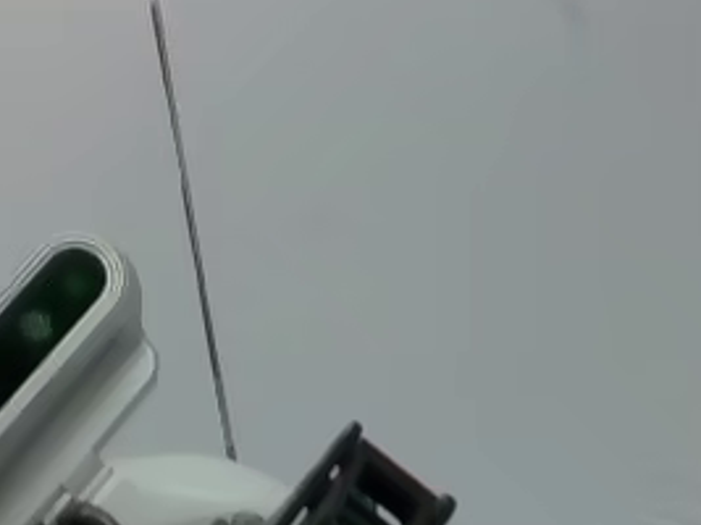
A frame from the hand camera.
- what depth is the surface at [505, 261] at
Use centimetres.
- 88.8 centimetres
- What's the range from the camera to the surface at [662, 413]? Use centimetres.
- 90.8 centimetres
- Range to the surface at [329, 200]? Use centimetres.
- 86.9 centimetres
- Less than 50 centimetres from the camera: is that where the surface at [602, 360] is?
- no
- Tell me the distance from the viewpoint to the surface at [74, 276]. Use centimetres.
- 42.0 centimetres
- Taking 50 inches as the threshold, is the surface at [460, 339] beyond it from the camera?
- no
